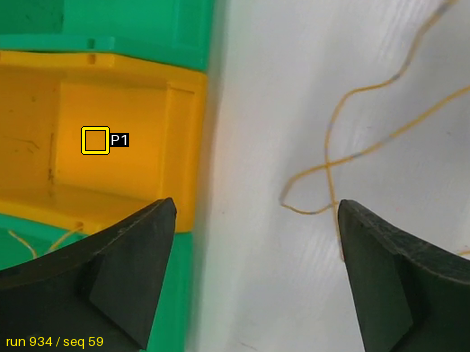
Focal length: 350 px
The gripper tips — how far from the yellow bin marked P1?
About 233 mm
